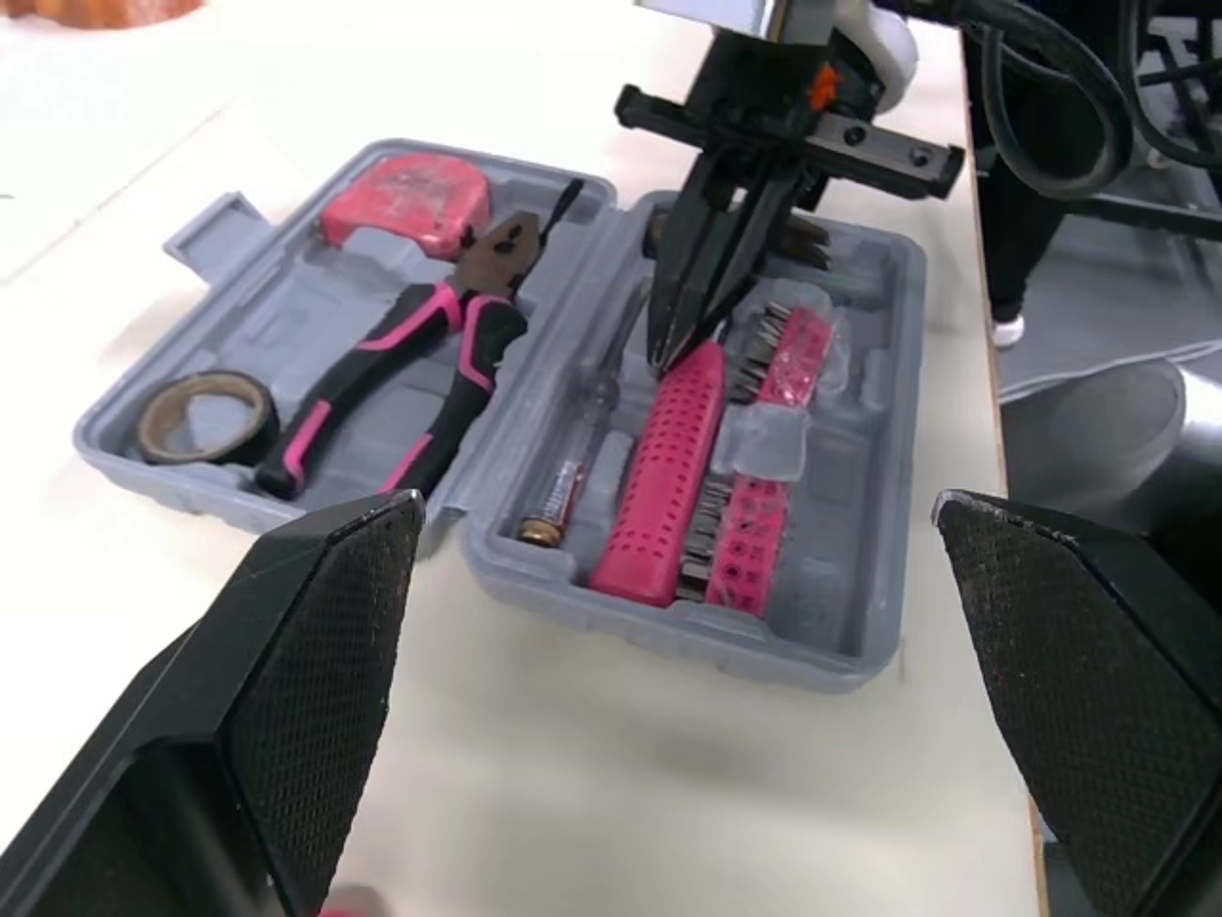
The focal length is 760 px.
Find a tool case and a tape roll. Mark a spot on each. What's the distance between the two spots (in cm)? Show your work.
Tool case: at (291, 300), depth ≈ 28.3 cm
Tape roll: at (163, 415), depth ≈ 24.4 cm
Difference across the image ≈ 5.1 cm
Depth difference = 28.3 - 24.4 = 3.9 cm
Total distance = sqrt(difference across the image^2 + depth difference^2) = sqrt(5.1^2 + 3.9^2) = 6.4 cm
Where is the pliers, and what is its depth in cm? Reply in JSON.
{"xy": [472, 304], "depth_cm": 27.4}
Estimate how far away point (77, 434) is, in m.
0.227
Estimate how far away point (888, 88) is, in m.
0.234
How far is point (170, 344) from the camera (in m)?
0.256
